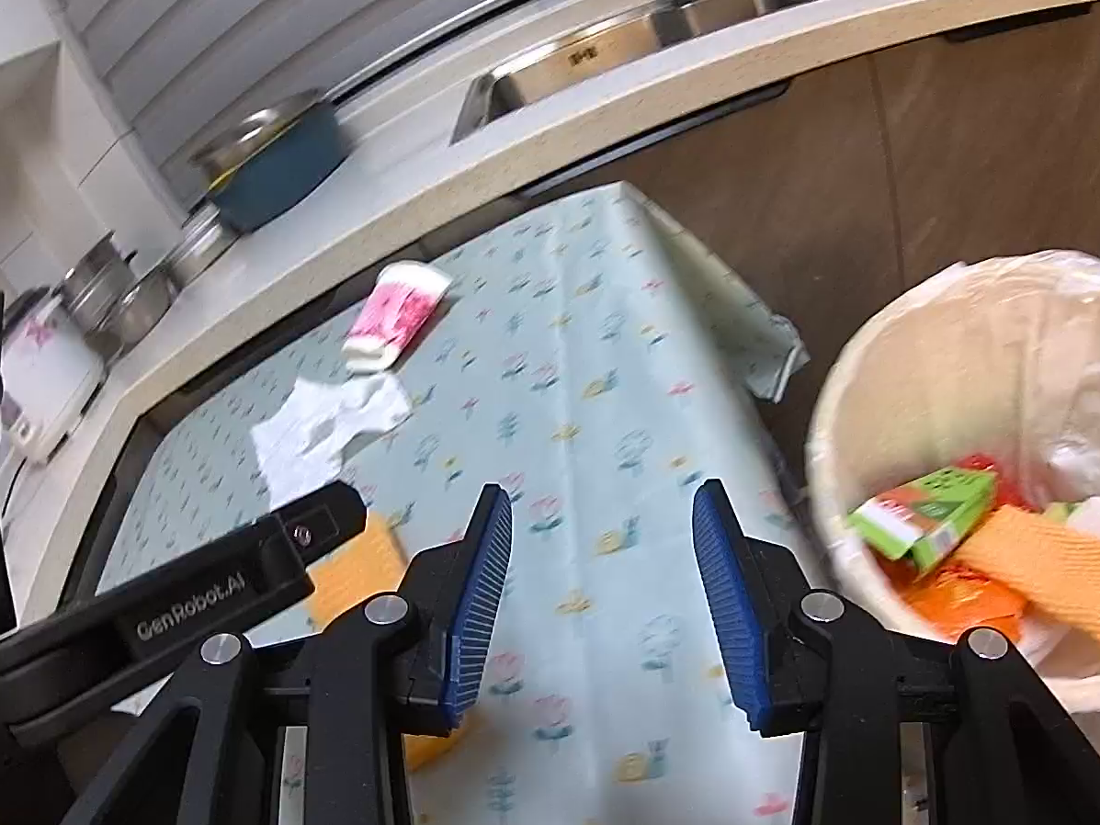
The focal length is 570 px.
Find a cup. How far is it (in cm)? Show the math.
Position in the image: (402, 318)
Opposite edges: (354, 374), (426, 263)
Apparent size = √((426 - 354)² + (374 - 263)²) = 132 px
True size ≈ 10.5 cm
Distance = focal length × true size / apparent size = 570 × 10.5 / 132 = 45.3 cm
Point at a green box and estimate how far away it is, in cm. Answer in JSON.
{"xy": [926, 513], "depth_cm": 27.3}
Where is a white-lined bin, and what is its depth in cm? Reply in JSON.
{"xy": [1037, 313], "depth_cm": 27.2}
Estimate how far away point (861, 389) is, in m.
0.279
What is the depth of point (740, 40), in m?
0.483
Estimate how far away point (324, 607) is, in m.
0.261
